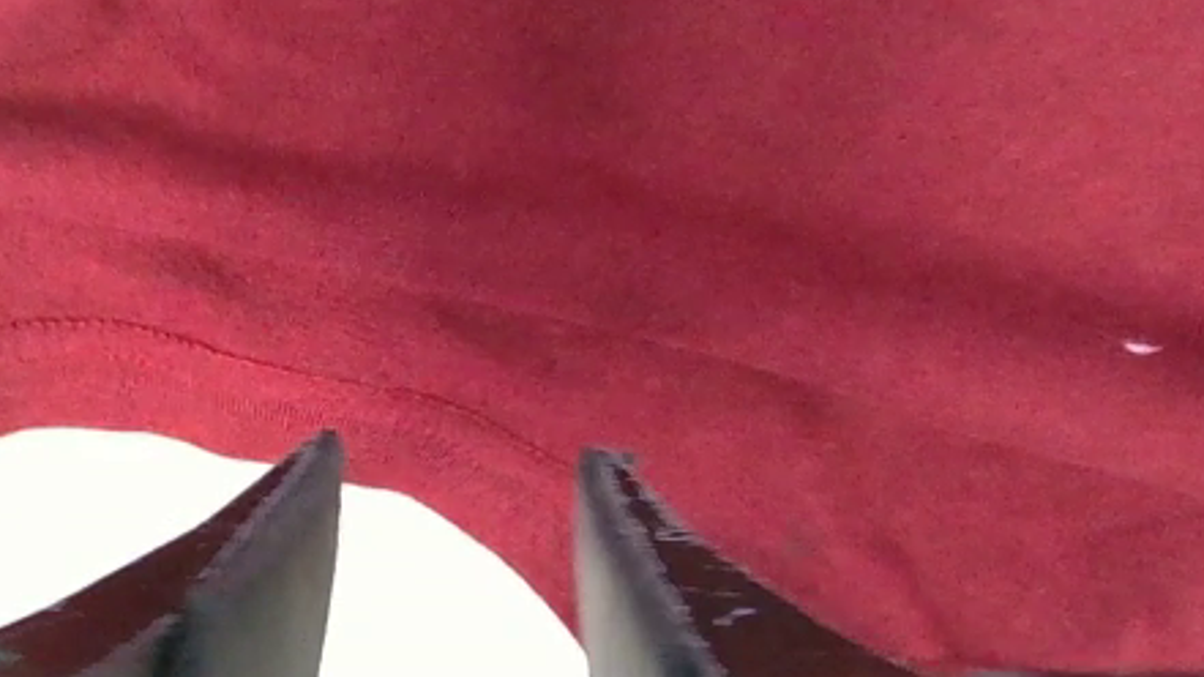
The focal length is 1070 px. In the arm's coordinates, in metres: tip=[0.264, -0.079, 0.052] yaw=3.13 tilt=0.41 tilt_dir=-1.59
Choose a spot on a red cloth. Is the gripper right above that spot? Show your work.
Red cloth: pixel (741, 80)
Going straight down, the gripper lands at: (467, 330)
Gap right in the image ~ 0.043 m
Gap up in the image ~ 0.044 m
Image right, in the arm's axes = (cos(yaw), sin(yaw)) = (cos(3.13), sin(3.13)) = (-1.000, 0.012)
Image up, in the arm's axes = (-sin(yaw), cos(yaw)) = (-0.012, -1.000)
Move = gap right * image right + gap up * image up = 0.043 * (-1.000, 0.012) + 0.044 * (-0.012, -1.000) = (-0.044, -0.043) m
New position = tip + move = (0.264, -0.079) + (-0.044, -0.043) = (0.220, -0.122) m
Length of the move = sqrt((-0.044)**2 + (-0.043)**2) = 0.062 m
Lined up (within 0.02 m)? 0.062 >= 0.02, so no
